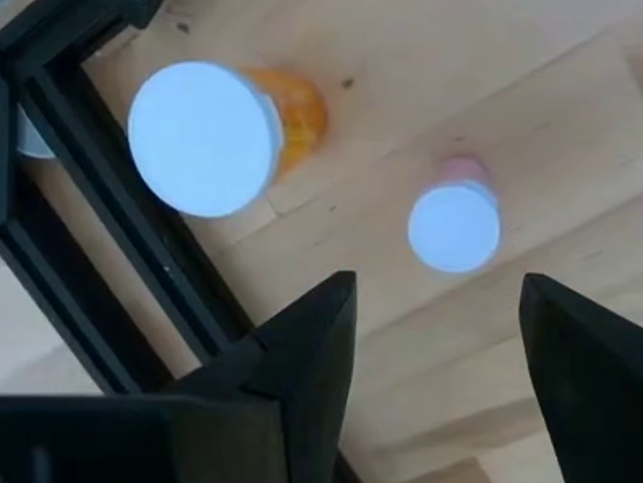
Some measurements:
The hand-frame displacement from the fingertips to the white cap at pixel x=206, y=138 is 6.4 cm to the left, 2.3 cm up and 5.1 cm forward.
